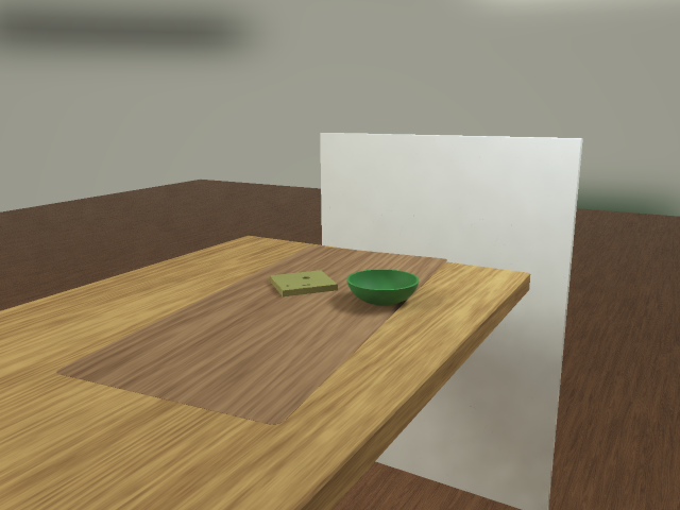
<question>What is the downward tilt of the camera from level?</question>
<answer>15 deg.</answer>
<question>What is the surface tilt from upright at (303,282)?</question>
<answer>88 deg.</answer>
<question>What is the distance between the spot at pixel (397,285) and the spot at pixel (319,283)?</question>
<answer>110 mm.</answer>
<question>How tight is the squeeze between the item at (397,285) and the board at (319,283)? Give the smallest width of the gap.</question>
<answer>32 mm.</answer>
